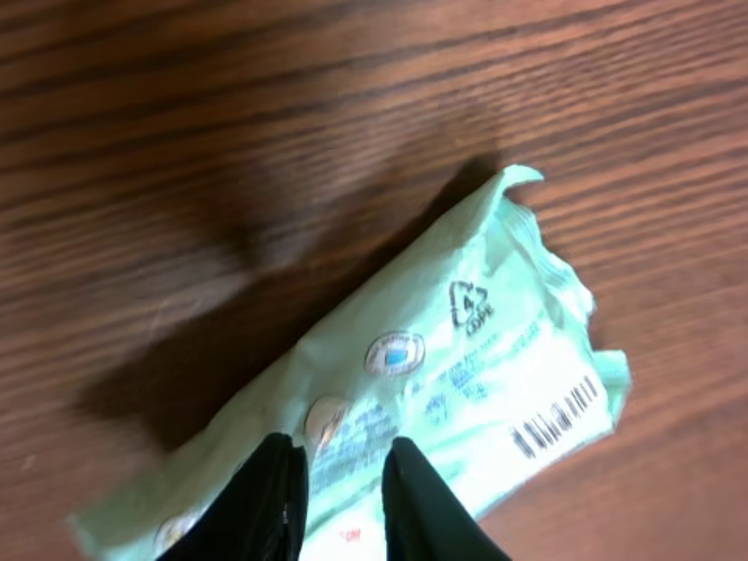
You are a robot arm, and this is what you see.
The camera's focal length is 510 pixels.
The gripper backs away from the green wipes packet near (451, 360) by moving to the left.
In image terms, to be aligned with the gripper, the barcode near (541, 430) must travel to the left.
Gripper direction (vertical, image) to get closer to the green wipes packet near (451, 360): up.
